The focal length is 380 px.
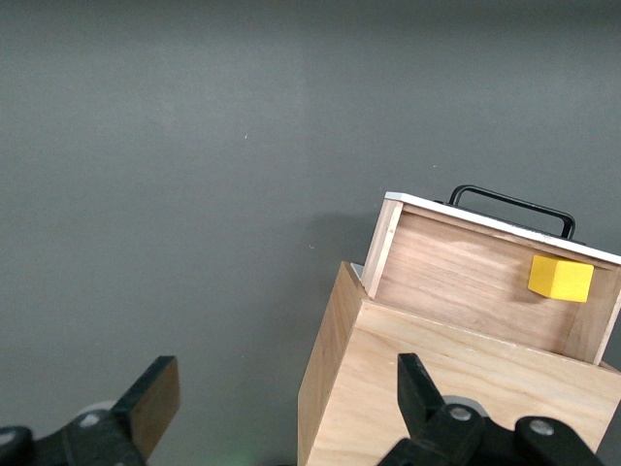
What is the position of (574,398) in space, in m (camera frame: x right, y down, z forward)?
(0.315, 0.195, 0.450)

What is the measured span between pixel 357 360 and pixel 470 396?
143 mm

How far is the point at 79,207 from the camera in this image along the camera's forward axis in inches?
23.53

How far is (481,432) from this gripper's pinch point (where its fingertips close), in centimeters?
8.6

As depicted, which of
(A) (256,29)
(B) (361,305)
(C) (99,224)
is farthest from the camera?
(C) (99,224)

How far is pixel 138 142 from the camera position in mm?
585

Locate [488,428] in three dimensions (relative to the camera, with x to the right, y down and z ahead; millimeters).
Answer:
(48, 53, 103)

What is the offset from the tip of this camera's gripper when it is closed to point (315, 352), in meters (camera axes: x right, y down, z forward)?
(0.014, 0.125, 0.443)

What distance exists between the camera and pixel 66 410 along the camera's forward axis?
0.653 metres

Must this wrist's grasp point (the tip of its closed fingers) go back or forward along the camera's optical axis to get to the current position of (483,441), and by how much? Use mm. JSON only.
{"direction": "back", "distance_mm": 66}

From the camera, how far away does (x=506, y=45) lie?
0.583m

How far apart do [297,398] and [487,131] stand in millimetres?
556

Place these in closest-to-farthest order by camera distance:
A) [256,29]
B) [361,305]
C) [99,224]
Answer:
[361,305], [256,29], [99,224]

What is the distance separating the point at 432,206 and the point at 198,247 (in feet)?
1.238

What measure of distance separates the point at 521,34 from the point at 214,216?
56.1 centimetres

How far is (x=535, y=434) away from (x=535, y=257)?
0.478m

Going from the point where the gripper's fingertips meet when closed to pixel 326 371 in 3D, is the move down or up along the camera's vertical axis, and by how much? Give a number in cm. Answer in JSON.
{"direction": "down", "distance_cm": 11.4}

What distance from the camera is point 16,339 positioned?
0.629 m

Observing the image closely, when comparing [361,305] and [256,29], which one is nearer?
[361,305]

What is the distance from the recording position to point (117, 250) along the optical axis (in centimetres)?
61.1

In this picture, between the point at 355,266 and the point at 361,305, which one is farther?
the point at 355,266

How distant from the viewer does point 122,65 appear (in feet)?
1.858

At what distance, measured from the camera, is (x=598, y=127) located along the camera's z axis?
60.9cm

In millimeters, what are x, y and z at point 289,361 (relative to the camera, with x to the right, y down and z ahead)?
(-42, 217, 655)

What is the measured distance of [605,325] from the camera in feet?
1.561

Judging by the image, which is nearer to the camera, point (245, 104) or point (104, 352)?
point (245, 104)

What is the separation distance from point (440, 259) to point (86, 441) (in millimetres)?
468
